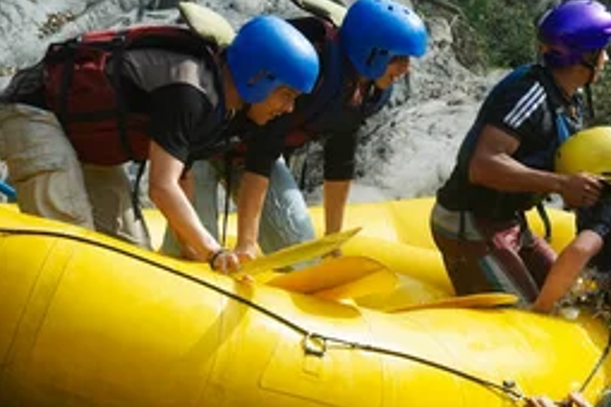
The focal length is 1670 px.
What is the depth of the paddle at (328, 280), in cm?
516.4
